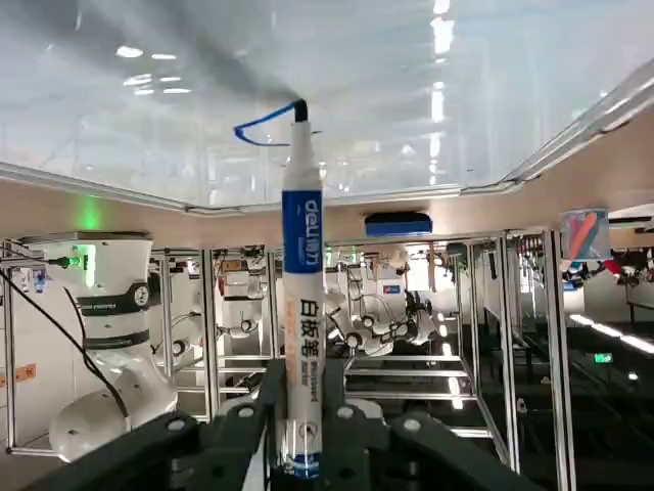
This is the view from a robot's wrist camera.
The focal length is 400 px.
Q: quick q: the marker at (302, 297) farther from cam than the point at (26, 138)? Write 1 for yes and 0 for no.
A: 0
